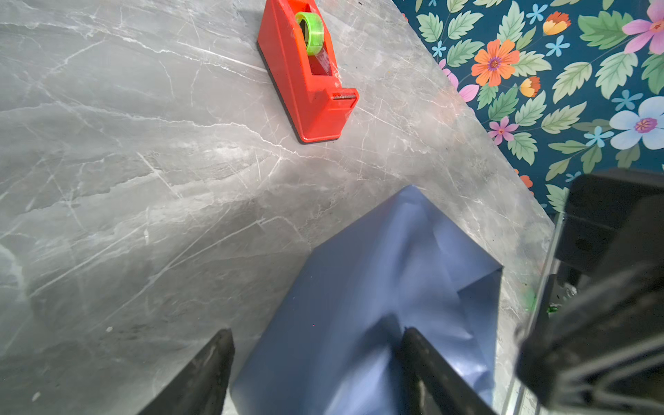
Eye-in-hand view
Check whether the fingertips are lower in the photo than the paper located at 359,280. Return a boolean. True.
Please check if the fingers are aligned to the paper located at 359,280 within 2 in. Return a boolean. true
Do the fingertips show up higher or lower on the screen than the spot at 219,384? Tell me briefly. In the image, the fingertips appear higher than the spot at 219,384.
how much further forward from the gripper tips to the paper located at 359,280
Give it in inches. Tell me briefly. Roughly 0.8 in.
